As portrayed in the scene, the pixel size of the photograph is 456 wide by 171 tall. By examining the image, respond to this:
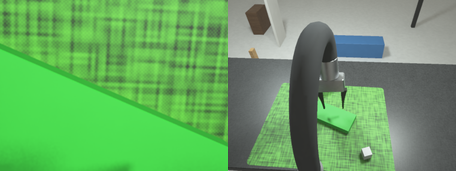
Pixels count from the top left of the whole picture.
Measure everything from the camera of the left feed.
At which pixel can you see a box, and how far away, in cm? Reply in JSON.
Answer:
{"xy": [66, 139], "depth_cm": 16.4}

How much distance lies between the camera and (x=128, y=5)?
17.4 cm

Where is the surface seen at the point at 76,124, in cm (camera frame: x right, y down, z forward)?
(-2.5, 2.5, 16.3)

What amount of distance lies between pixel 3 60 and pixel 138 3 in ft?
0.325

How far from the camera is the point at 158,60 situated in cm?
18.4

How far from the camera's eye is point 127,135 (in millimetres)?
169

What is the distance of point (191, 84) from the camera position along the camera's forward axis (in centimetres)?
19.1

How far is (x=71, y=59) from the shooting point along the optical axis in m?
0.176

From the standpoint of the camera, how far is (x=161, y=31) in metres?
0.180

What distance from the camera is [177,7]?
178mm

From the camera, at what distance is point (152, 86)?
18.7 centimetres

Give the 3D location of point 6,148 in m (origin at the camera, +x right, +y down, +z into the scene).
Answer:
(-0.071, 0.041, 0.161)
